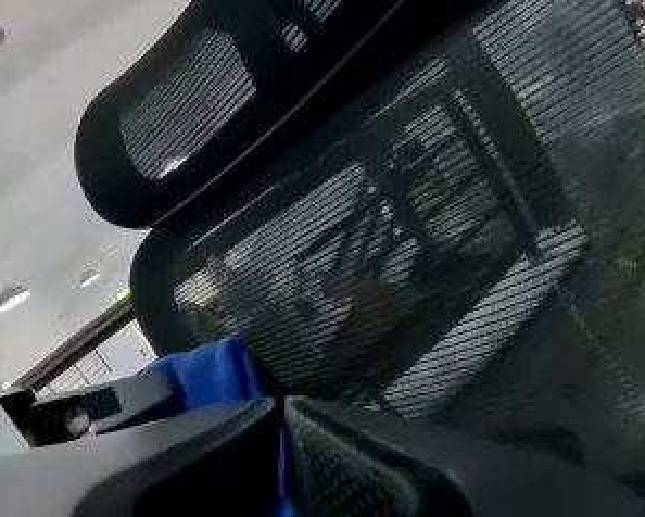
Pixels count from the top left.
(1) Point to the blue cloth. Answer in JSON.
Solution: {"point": [207, 374]}
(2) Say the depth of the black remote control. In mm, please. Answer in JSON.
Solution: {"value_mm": null}
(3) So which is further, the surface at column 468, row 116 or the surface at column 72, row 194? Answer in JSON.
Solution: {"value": "surface at column 72, row 194"}
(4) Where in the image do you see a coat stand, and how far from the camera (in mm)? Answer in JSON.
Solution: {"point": null, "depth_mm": null}
